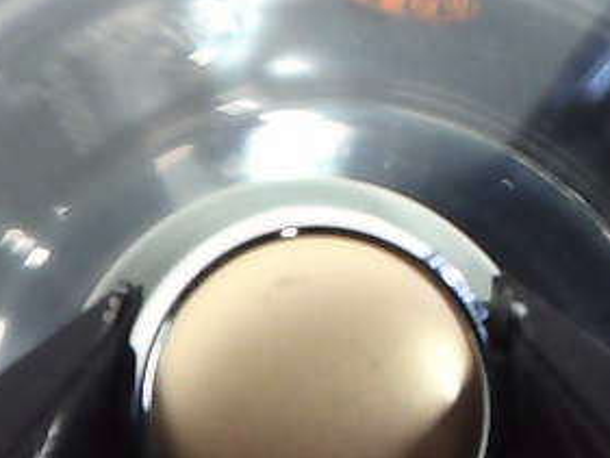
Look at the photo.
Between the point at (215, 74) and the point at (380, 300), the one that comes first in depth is the point at (380, 300).
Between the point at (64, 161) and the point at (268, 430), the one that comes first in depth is the point at (268, 430).
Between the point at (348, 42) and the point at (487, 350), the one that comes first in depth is the point at (487, 350).
